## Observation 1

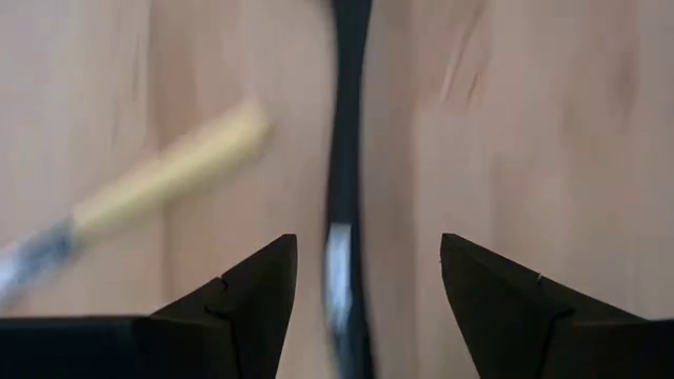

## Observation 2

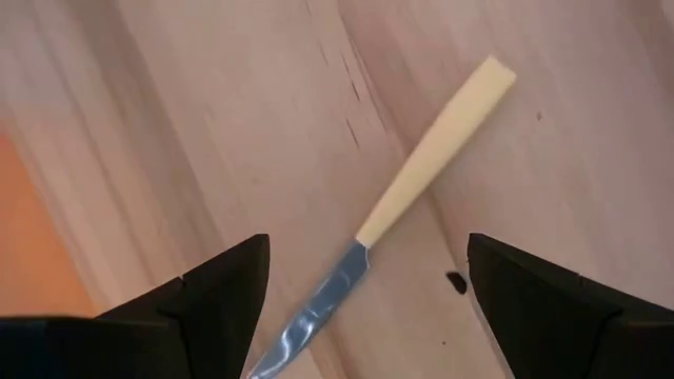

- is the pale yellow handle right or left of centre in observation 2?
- Right
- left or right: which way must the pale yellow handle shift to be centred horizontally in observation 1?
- Right
